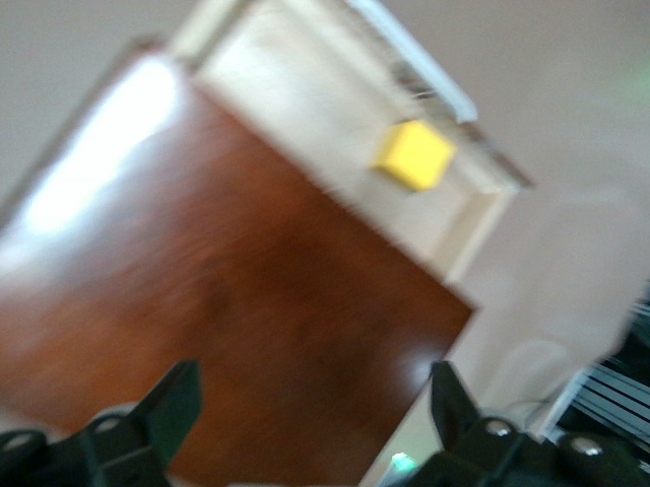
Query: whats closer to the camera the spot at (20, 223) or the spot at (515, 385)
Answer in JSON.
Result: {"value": "spot at (20, 223)"}
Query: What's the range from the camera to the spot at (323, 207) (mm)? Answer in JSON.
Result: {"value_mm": 302}
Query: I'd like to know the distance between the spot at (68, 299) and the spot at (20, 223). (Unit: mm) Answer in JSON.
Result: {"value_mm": 55}
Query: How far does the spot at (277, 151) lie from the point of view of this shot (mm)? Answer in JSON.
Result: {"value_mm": 285}
